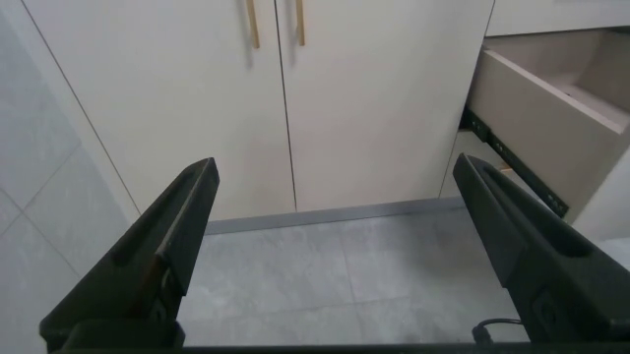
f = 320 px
depth from camera for the surface at (509, 81)
Give it in mm. Roughly is fine. Leave out the unit. -> 584
From this vantage point, how far off is the surface at (227, 98)? Give it in mm. Roughly is fine. Leave out the unit. -> 623
Give me the range from the camera to the surface at (132, 35). Give it in mm. Roughly is fine. Leave out the unit. -> 526
